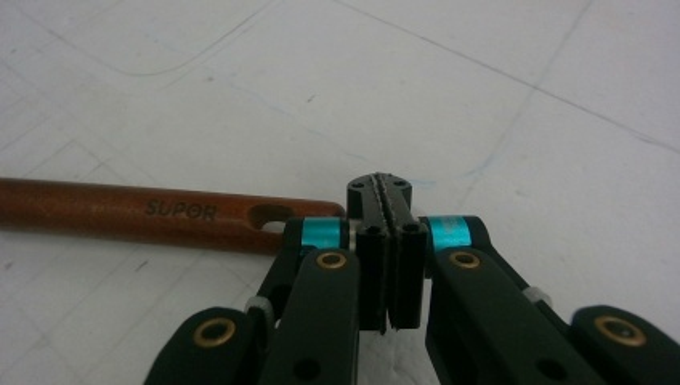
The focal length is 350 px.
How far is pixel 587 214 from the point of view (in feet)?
0.387

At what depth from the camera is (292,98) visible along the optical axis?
0.479 ft

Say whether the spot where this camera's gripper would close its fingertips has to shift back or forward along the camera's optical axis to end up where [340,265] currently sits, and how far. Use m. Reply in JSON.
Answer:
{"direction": "back", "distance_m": 0.048}

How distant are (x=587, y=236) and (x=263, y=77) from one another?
5.41 inches

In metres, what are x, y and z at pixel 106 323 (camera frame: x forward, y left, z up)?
(0.104, 0.070, -0.040)

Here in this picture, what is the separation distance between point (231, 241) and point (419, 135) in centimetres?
7.9

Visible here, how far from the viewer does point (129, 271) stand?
0.368 feet

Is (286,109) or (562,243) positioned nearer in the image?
(562,243)

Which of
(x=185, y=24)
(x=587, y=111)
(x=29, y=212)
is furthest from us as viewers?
(x=185, y=24)

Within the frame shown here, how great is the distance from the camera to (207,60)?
15.9 centimetres

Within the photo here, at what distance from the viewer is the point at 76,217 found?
0.110m

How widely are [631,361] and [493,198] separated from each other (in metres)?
0.078

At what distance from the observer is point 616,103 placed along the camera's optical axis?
141 millimetres

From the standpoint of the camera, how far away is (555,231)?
115mm

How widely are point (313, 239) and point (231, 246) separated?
43 millimetres

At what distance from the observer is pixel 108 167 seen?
13.2 cm

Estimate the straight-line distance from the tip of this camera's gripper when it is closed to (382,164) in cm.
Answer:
2.5

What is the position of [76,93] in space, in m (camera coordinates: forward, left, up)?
(0.151, 0.115, 0.043)

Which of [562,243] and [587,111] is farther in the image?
[587,111]

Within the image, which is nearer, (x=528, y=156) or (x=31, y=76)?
(x=528, y=156)

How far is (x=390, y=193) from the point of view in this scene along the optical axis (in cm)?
8.7

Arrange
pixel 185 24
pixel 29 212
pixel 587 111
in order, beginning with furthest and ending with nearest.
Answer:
pixel 185 24 > pixel 587 111 > pixel 29 212

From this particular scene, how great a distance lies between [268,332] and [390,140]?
91 millimetres

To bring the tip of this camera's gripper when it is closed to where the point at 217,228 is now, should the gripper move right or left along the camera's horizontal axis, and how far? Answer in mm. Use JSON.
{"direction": "left", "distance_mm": 47}

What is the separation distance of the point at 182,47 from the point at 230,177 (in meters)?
0.080

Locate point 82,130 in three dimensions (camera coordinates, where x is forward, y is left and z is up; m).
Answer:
(0.141, 0.105, 0.025)

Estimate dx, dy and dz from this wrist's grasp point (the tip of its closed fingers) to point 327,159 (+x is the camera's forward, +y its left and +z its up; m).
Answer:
(0.019, 0.013, 0.019)
